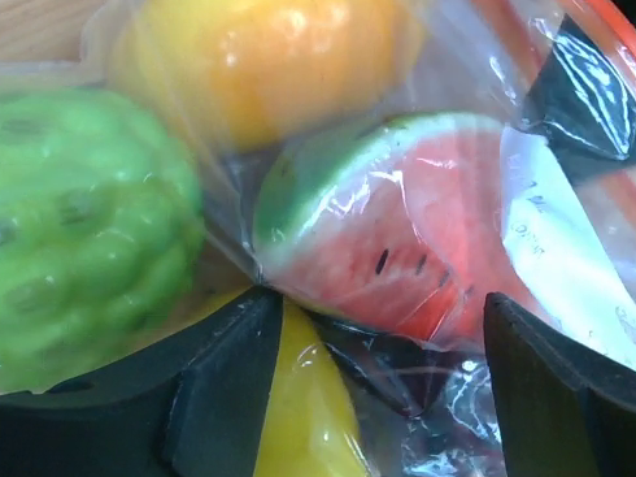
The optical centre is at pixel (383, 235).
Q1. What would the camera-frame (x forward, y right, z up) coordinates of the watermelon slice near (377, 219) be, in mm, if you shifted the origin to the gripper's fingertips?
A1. (-19, -1, 23)

